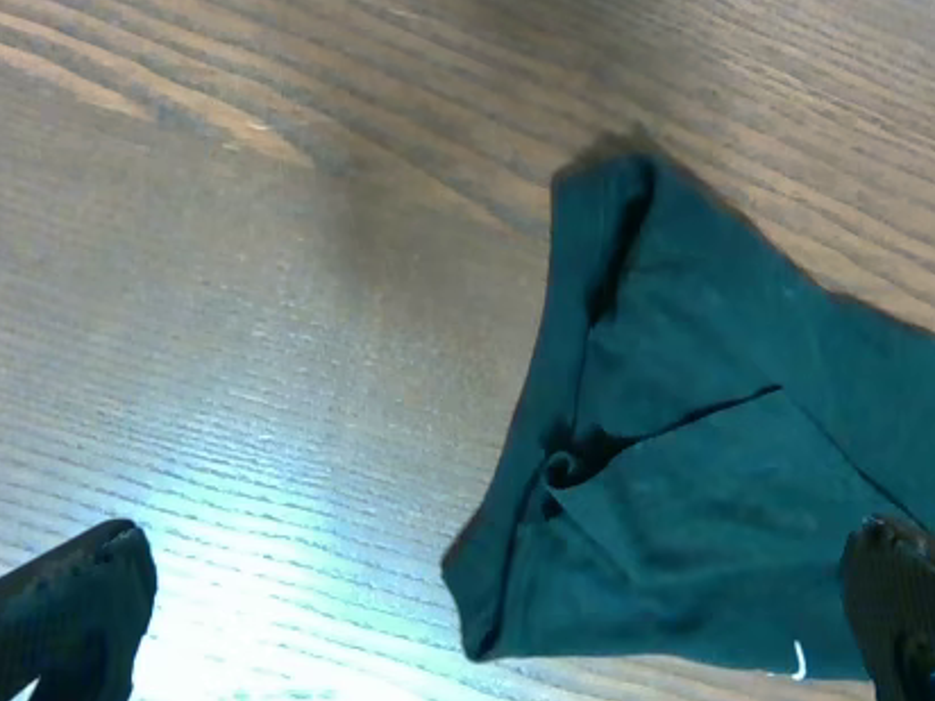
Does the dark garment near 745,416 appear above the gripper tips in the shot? Yes.
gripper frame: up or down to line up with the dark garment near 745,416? Down.
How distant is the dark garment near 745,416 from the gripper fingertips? 9.0in.
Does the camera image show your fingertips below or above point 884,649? Above.
